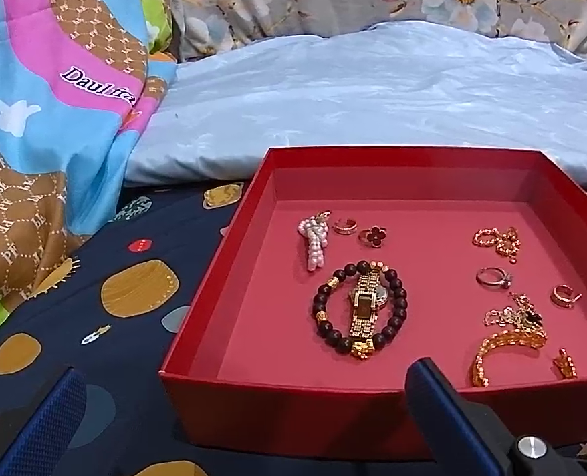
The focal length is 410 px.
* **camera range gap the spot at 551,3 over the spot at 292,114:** 15 inches
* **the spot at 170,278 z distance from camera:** 11 inches
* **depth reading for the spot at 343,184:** 13 inches
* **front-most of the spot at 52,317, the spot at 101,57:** The spot at 52,317
